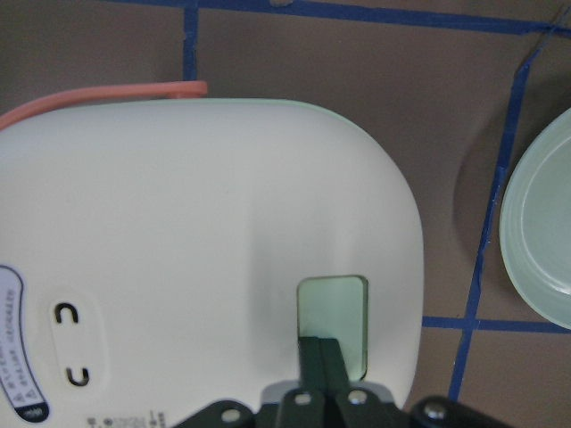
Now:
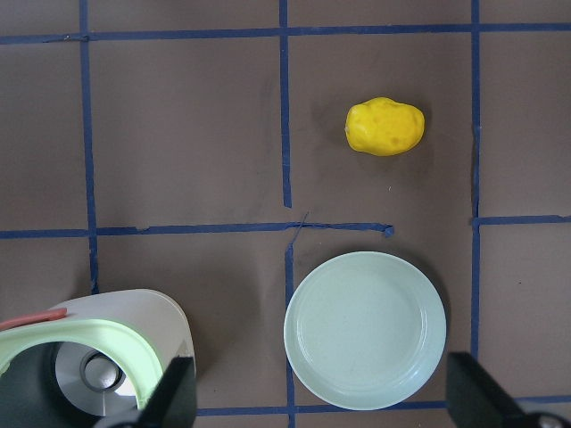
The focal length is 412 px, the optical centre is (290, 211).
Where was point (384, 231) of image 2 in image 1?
out of view
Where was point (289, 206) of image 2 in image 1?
out of view
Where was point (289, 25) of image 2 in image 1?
out of view
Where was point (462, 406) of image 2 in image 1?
on the gripper
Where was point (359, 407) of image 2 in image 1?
out of view
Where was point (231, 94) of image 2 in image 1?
out of view
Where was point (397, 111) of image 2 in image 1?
out of view
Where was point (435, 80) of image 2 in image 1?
out of view
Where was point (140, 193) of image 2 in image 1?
out of view
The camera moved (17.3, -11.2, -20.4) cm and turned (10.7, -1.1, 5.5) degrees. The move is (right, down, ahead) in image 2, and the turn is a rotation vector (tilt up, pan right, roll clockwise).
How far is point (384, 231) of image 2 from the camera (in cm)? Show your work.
Match in image 1: out of view, so can't triangulate
Depth ~ 52.2 cm
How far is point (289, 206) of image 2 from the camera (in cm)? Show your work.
Match in image 1: out of view, so can't triangulate
Depth ~ 51.9 cm
